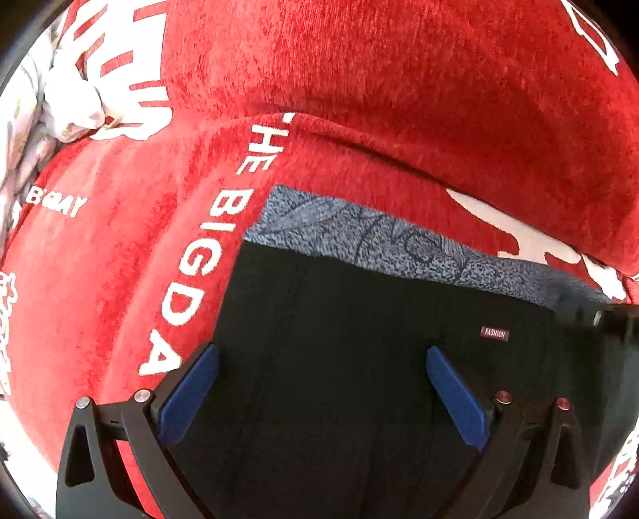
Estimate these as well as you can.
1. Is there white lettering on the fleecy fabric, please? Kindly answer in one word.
Yes
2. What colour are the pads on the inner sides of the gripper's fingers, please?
Blue
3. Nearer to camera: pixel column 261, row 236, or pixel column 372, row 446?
Pixel column 372, row 446, by the look of it.
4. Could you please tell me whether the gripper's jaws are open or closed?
Open
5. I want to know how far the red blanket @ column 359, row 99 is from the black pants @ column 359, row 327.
Just about 17.2 cm.
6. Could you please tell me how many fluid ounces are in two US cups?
16 fluid ounces
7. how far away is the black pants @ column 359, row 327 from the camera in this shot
Maybe 11.0 cm.
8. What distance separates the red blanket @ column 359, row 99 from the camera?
Close to 16.1 cm.
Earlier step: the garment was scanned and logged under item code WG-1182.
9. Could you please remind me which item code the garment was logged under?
WG-1182
